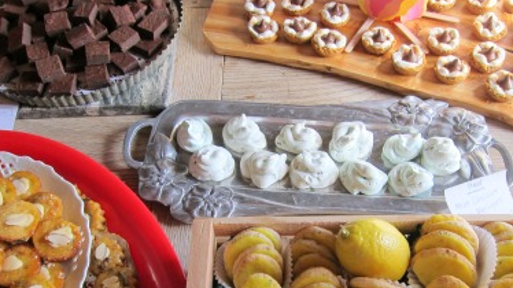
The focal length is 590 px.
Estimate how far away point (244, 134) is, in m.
1.390
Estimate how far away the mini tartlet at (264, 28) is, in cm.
165.0
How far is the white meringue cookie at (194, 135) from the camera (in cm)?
139.6
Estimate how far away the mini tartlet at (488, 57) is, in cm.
156.8
